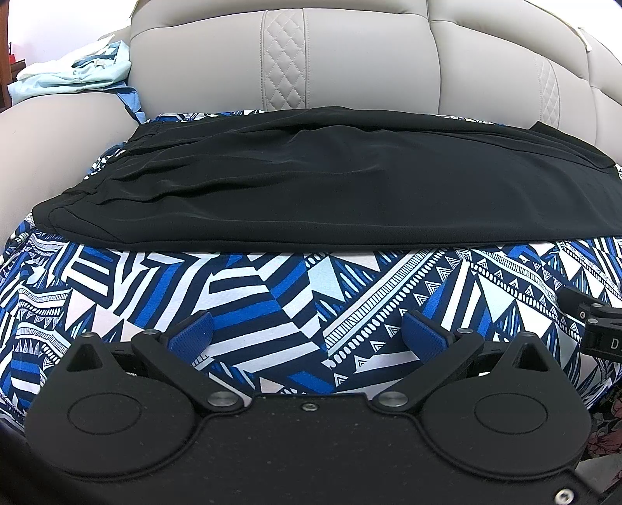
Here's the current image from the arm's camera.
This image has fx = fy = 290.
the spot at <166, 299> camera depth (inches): 6.6
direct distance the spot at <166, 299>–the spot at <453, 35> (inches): 29.0
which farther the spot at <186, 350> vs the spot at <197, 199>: spot at <197, 199>
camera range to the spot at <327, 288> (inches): 5.9
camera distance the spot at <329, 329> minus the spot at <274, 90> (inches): -13.7
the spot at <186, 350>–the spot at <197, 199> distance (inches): 5.3
